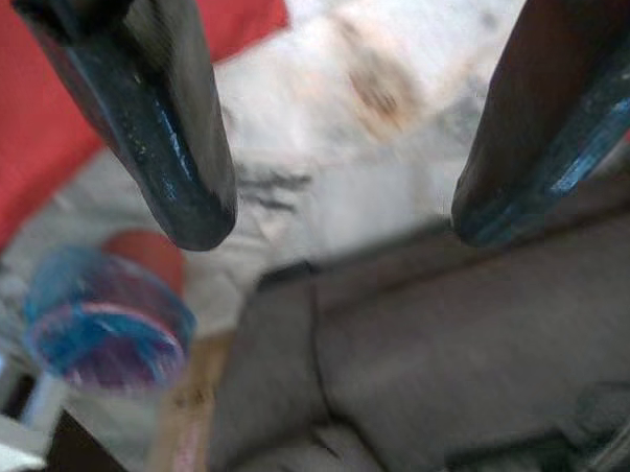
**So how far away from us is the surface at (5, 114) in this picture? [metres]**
0.384 metres

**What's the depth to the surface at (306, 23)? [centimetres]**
68.5 centimetres

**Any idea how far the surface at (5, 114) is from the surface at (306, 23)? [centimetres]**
47.6 centimetres

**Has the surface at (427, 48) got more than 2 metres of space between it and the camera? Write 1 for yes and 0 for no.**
0

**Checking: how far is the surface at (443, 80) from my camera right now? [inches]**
30.1 inches

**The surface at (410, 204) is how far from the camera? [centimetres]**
92.6 centimetres

